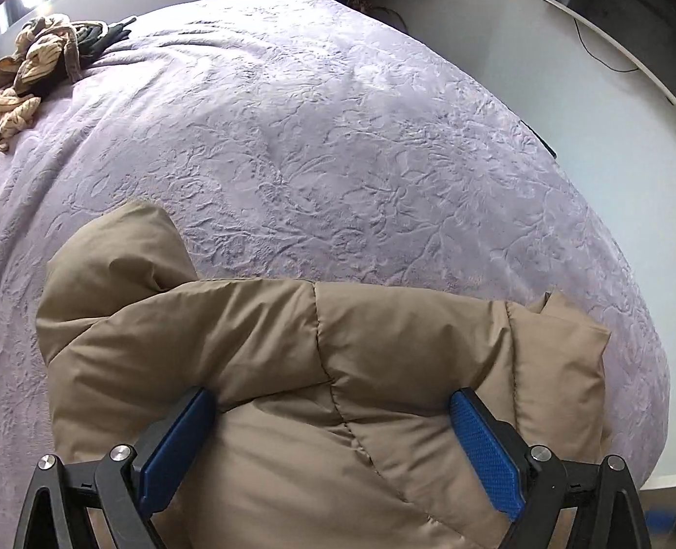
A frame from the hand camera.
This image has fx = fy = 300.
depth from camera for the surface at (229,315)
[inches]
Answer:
The depth is 4.7 in.
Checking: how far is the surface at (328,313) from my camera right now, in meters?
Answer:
Its depth is about 0.122 m.
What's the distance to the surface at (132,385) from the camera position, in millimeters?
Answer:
About 99 mm.
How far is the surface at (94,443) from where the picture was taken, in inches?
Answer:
3.3 in from the camera.
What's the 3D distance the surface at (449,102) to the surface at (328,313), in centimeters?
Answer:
I get 42.6 cm.
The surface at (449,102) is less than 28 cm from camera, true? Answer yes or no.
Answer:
No.
